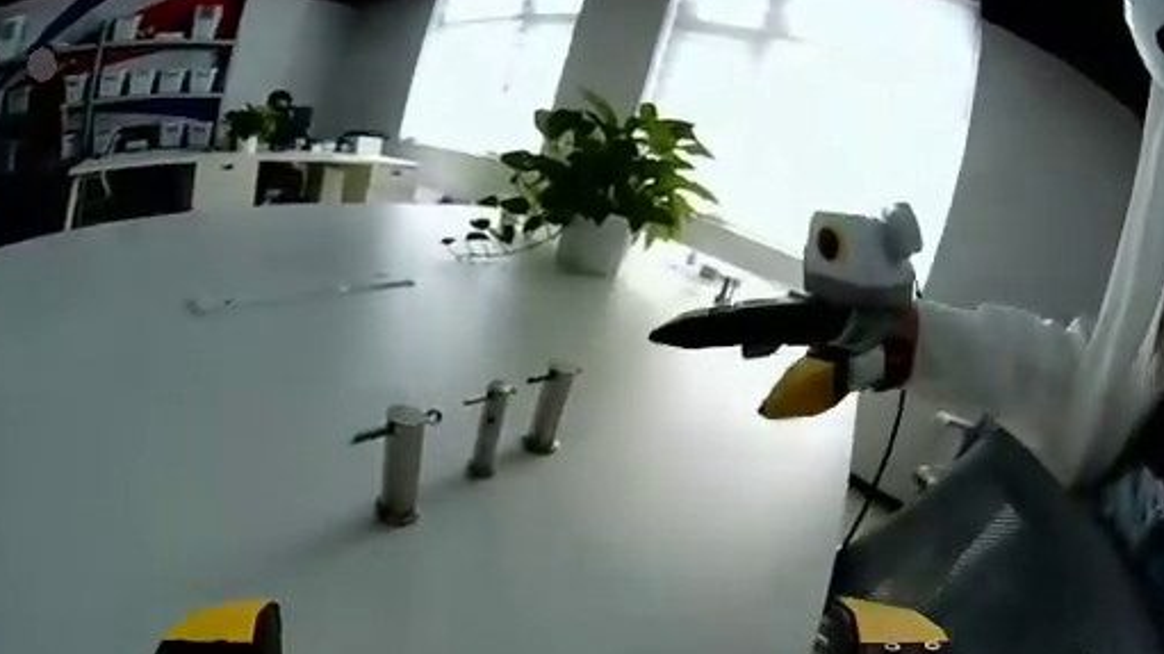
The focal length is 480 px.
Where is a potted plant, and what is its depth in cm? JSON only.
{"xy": [609, 183], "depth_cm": 81.1}
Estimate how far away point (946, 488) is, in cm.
24.9
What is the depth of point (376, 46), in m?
3.71
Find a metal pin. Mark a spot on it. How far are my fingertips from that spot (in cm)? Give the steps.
Where the fingertips would meet: at (558, 625), depth ≈ 11.6 cm
Metal pin: at (556, 379), depth ≈ 32.7 cm
Ahead = object depth − fingertip depth = 32.7 − 11.6 = 21.1 cm
Right of the fingertips ≈ 0.4 cm
Down from the fingertips ≈ -7.2 cm
Total distance = √(ahead² + right² + down²) = √(21.1² + 0.4² + (-7.2)²) = 22.3 cm
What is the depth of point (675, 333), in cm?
28.0
